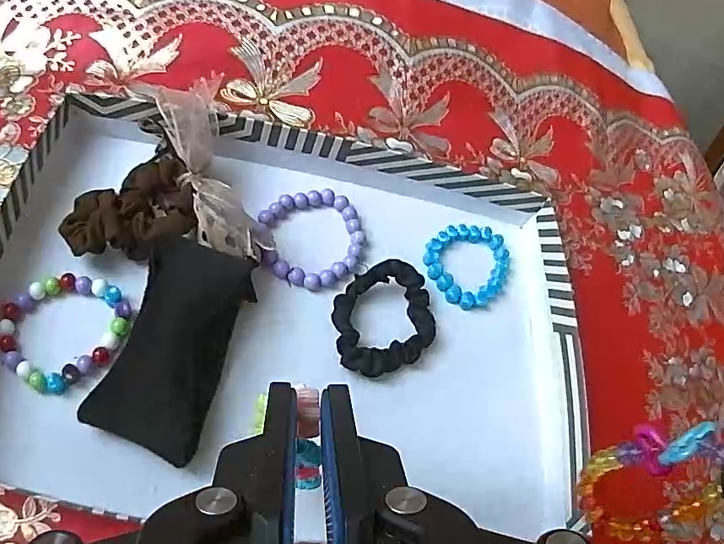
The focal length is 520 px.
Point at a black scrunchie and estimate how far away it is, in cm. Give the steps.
Location: (364, 360)
Opposite edges: (367, 270), (397, 369)
Size in the image = sqrt((397 - 367)**2 + (369 - 270)**2) = 103 px
Real size ~ 5.8 cm
Depth = focal length * real size / size in the image = 520 * 5.8 / 103 = 29.3 cm
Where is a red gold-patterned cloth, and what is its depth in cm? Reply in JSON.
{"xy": [143, 5], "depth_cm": 35.1}
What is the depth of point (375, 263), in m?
0.32
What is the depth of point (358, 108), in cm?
37.9
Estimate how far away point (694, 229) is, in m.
0.42
